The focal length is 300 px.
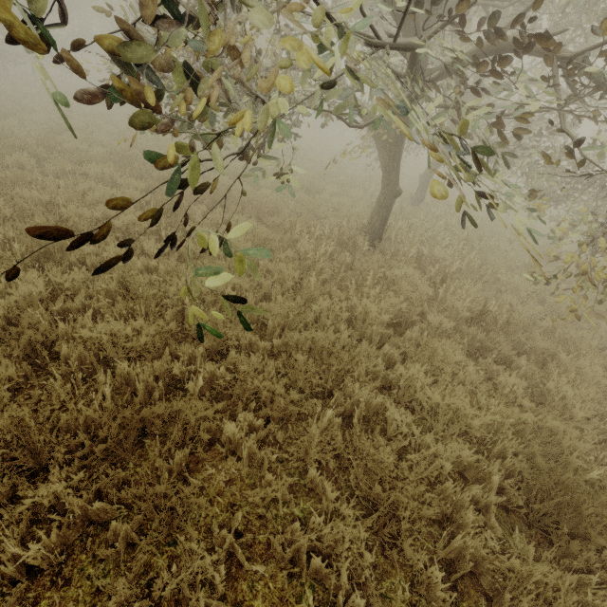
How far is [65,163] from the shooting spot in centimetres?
741

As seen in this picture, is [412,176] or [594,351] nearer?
[594,351]

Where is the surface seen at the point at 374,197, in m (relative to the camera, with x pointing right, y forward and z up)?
(2.38, 10.23, 3.57)

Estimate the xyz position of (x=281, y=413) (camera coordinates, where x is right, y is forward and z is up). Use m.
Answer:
(-0.23, 3.19, -1.16)

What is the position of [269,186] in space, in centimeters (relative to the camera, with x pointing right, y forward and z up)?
(-111, 996, 384)

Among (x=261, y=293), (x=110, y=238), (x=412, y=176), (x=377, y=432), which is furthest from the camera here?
(x=412, y=176)

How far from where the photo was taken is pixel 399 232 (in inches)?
303

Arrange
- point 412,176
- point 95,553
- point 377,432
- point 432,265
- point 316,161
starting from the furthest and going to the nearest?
1. point 412,176
2. point 316,161
3. point 432,265
4. point 377,432
5. point 95,553

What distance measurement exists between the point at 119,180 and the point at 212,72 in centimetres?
711

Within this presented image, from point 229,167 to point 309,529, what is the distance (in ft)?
34.7

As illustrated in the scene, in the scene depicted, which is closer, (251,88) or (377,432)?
(251,88)

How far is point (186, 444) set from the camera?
2.83 m

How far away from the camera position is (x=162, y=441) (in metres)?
2.90

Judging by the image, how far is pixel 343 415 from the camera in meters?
3.52

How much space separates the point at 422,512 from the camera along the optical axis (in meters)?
2.39

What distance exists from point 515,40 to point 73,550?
5886mm

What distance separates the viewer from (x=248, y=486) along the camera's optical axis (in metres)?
2.72

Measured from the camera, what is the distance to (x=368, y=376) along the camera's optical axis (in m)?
3.72

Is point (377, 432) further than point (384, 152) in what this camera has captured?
No

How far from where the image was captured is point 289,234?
21.1ft

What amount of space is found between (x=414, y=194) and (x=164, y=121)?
1205cm

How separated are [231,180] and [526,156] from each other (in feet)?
27.3

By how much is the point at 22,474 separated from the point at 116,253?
325 centimetres
